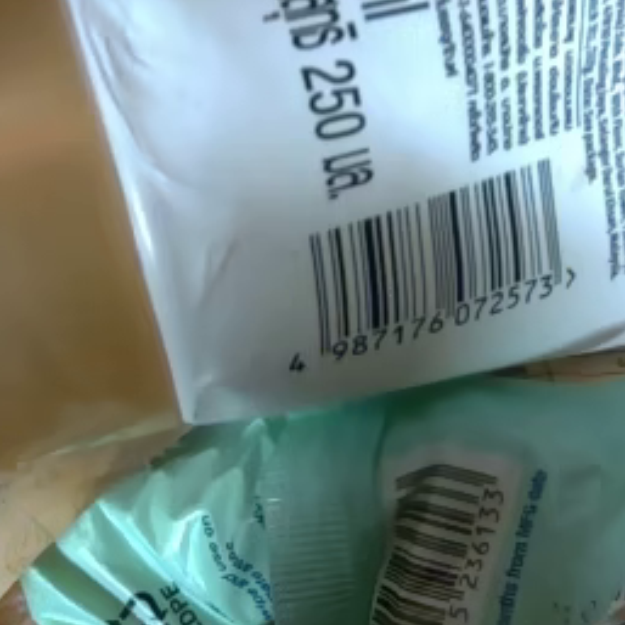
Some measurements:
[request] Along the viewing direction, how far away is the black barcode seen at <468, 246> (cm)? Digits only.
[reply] 7.2
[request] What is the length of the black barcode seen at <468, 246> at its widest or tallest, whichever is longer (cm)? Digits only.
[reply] 2.3
